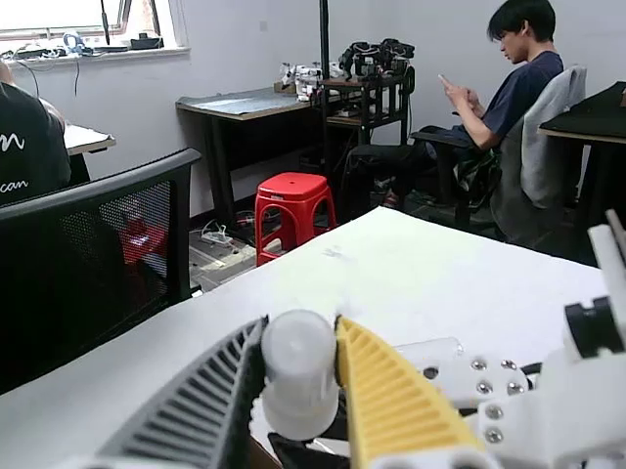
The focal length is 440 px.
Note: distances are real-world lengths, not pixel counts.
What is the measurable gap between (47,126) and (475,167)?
140.1cm

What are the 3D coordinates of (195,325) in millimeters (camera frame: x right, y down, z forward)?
(-143, 109, 531)

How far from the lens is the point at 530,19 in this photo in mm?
1602

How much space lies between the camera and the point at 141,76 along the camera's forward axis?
1.980 meters

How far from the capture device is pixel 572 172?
5.378 ft

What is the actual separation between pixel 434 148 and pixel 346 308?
132.7 cm

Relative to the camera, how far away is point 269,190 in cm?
179.4

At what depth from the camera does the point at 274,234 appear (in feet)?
6.723

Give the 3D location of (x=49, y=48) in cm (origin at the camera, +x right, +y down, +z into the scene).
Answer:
(-108.7, -76.7, 181.0)

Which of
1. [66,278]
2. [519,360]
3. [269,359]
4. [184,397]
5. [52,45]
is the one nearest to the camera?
[184,397]

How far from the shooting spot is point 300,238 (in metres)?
1.836

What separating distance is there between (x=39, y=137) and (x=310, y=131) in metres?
1.819

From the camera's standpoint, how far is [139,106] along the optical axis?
2.004 metres

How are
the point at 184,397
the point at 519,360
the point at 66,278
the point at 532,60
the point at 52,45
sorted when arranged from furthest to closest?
1. the point at 52,45
2. the point at 532,60
3. the point at 66,278
4. the point at 519,360
5. the point at 184,397

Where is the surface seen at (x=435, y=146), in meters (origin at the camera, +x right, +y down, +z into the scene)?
(0.473, -0.346, 1.716)

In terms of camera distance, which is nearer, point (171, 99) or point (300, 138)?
point (171, 99)

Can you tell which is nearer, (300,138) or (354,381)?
(354,381)

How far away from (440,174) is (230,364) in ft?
5.806

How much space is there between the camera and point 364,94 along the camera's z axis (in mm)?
1939

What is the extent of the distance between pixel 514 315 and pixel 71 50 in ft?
6.556

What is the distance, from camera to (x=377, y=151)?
1858mm

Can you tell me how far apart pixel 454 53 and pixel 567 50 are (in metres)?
0.596
